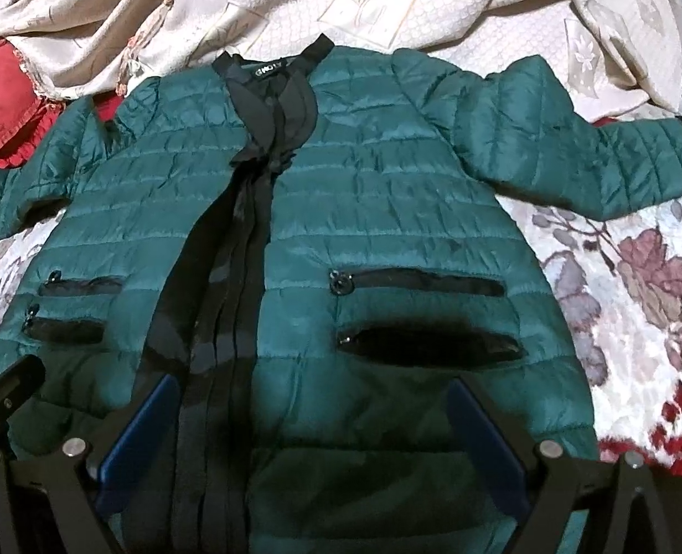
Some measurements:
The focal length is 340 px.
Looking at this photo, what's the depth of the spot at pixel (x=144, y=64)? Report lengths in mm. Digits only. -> 394
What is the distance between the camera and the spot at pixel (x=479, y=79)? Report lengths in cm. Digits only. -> 31.6
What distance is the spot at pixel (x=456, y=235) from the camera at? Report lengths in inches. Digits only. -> 9.1
